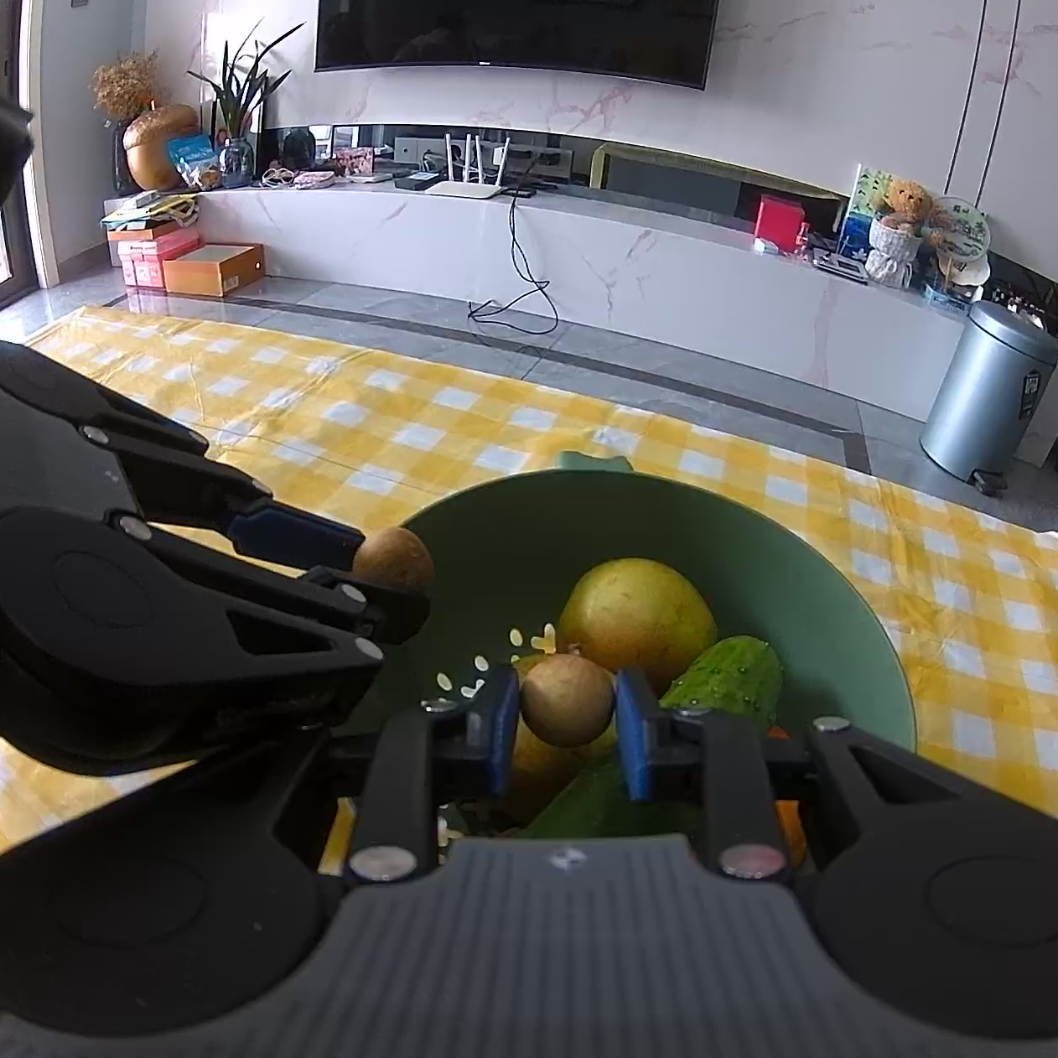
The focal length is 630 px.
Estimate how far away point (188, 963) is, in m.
0.04
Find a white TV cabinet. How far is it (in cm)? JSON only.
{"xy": [663, 271], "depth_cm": 149.9}
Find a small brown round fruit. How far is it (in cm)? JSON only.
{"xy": [395, 560], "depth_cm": 19.2}
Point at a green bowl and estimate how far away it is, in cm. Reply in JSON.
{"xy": [830, 589], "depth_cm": 23.5}
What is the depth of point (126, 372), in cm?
46.4
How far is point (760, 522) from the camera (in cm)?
25.6
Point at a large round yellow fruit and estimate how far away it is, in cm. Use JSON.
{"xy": [636, 613], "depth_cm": 23.8}
